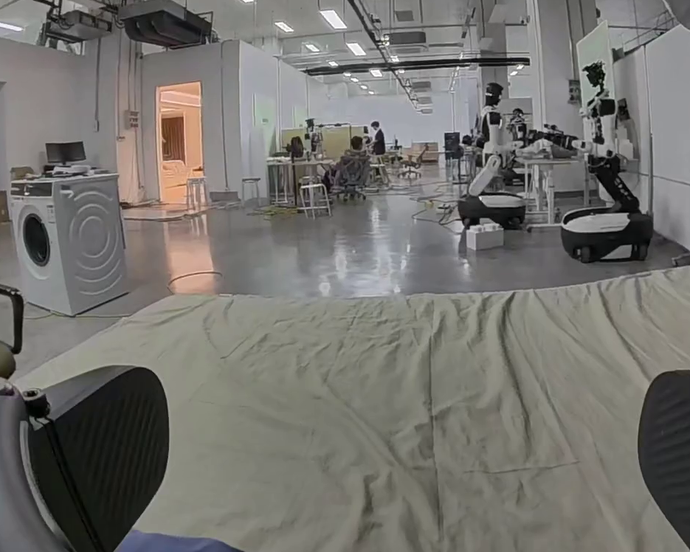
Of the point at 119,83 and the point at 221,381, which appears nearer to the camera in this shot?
the point at 221,381

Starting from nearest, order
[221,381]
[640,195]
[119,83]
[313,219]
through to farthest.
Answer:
[221,381], [640,195], [313,219], [119,83]

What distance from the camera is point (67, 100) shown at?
6.36 m

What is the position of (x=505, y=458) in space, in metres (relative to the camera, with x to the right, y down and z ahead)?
(0.226, 0.289, 0.582)

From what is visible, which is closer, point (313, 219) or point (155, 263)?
point (155, 263)

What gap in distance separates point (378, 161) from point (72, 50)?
6.36 m

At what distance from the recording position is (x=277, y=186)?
7.19 metres

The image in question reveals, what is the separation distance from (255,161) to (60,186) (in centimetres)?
553.3

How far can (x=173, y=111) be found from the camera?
7.35 metres

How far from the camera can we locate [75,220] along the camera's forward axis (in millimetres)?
2300

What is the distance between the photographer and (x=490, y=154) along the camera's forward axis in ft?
13.10

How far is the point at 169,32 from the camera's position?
6108 mm

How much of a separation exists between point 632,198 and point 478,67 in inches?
211.76

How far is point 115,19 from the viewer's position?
18.817 feet

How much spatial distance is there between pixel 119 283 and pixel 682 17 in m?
3.43

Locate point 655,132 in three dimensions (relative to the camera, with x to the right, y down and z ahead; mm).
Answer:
(2676, -1105, 2791)

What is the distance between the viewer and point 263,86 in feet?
24.26

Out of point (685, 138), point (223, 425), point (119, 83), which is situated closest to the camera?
point (223, 425)

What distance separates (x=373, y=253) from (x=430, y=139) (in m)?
4.21

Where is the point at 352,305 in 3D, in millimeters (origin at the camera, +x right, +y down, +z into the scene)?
(21, 91, 1281)

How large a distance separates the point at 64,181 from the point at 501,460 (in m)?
2.60

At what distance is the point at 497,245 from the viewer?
3.61 m

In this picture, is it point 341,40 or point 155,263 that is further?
point 341,40
